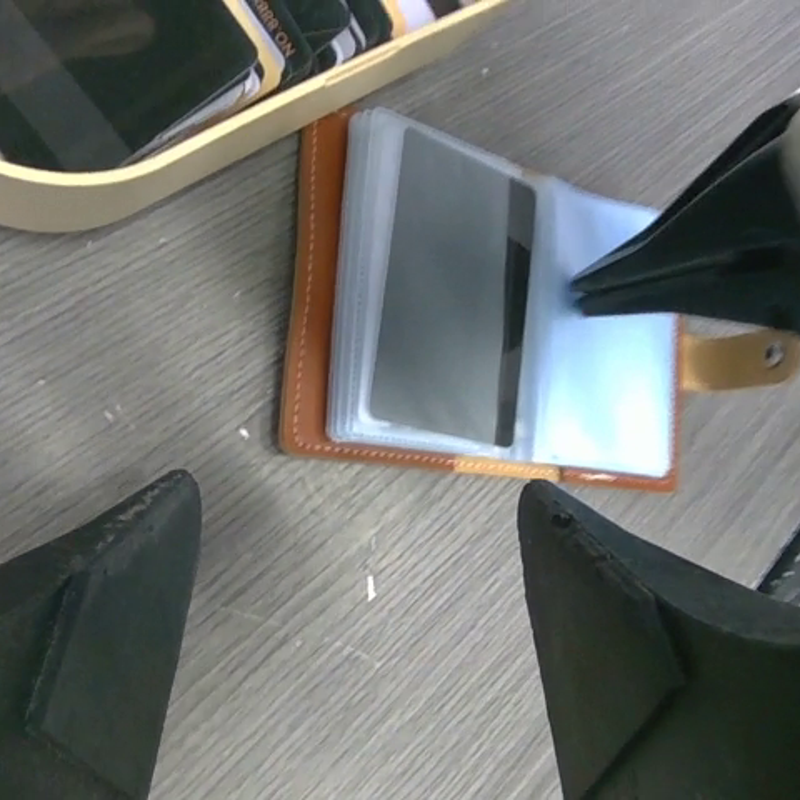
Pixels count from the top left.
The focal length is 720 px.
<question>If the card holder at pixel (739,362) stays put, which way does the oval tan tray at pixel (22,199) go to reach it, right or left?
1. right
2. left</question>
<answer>1. right</answer>
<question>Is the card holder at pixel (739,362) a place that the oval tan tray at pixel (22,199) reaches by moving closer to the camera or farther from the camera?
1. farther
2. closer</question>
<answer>1. farther</answer>
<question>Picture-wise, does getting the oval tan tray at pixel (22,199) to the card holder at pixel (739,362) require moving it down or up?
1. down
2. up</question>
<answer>1. down</answer>
